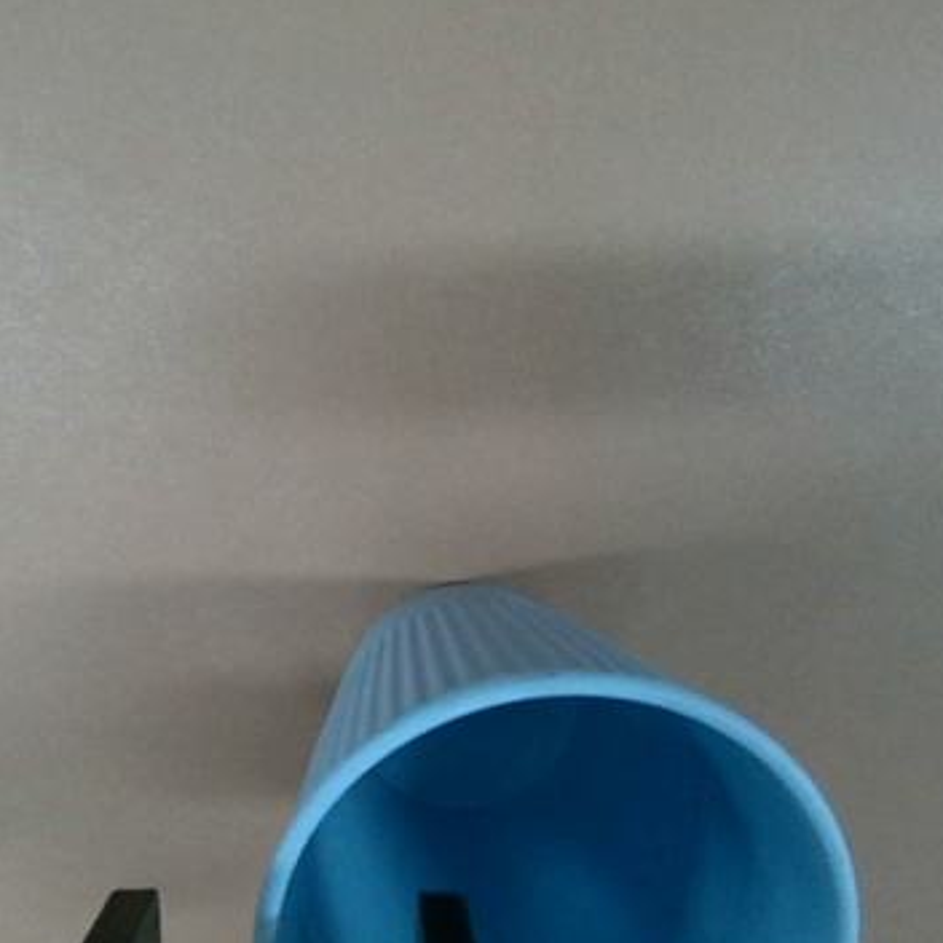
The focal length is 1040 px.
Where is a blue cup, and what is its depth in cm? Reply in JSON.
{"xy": [646, 861], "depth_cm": 19.5}
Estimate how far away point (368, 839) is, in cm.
21.4
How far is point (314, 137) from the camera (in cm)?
20.6
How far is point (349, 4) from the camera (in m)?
0.201
